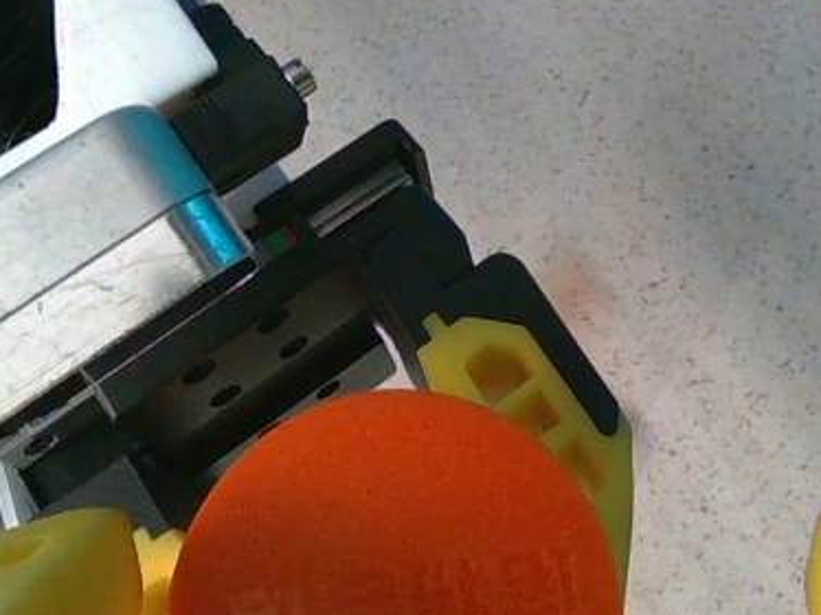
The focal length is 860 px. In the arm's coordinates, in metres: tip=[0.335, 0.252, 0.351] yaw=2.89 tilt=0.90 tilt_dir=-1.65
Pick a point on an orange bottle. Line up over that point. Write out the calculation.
Orange bottle: at (391, 596)
Going straight down, the gripper lands at: (470, 550)
Offset right in the picture ≈ -0.008 m
Offset up in the picture ≈ -0.005 m
Picture right, in the arm's axes = (cos(yaw), sin(yaw)) = (cos(2.89), sin(2.89)) = (-0.969, 0.249)
Picture up, in the arm's axes = (-sin(yaw), cos(yaw)) = (-0.249, -0.969)
Move = offset right × picture right + offset up × picture up = -0.008 × (-0.969, 0.249) + (-0.005) × (-0.249, -0.969) = (0.009, 0.003) m
Goal = tip + move = (0.335, 0.252) + (0.009, 0.003) = (0.344, 0.255) m
Length of the move = √(0.009² + 0.003²) = 0.009 m
Lined up before moving (within 0.02 m)? 0.009 < 0.02, so yes
